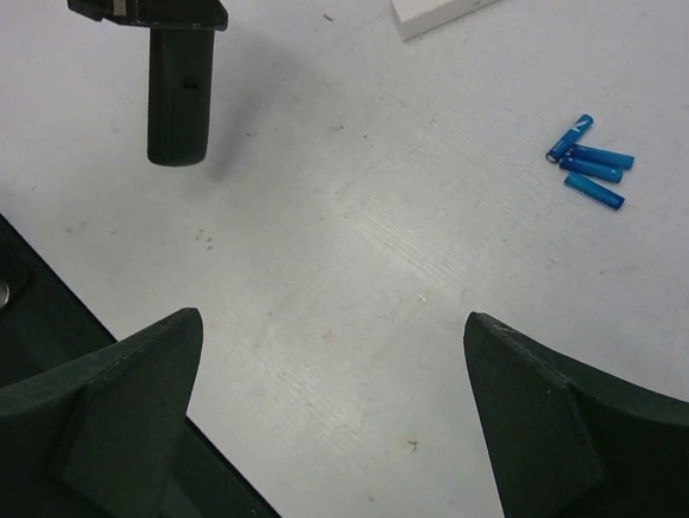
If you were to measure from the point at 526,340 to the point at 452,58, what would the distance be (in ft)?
1.125

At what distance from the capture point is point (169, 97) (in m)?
0.337

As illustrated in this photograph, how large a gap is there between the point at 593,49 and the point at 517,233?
0.542 ft

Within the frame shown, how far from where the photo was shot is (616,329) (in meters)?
0.325

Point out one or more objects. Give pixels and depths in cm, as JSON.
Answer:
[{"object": "black remote control", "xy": [177, 98], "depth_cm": 34.0}, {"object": "white remote", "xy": [461, 4], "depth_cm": 38.7}, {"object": "white table", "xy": [355, 240], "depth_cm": 37.8}]

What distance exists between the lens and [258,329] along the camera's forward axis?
379 mm

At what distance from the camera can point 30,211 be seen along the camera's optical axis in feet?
1.486

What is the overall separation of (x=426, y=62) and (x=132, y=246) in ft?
1.006

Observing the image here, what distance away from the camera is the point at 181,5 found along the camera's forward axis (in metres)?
0.306

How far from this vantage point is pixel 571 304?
13.16 inches

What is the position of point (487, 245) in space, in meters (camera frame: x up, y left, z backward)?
(0.010, -0.109, -0.356)

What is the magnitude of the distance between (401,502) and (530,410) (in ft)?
0.886

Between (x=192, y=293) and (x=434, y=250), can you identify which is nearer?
(x=434, y=250)

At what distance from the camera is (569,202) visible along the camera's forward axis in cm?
35.0

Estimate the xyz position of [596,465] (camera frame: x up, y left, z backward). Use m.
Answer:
(-0.033, -0.040, -0.074)

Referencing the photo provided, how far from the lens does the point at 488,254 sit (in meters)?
0.354

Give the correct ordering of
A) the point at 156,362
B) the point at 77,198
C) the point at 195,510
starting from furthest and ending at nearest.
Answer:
the point at 77,198 → the point at 195,510 → the point at 156,362
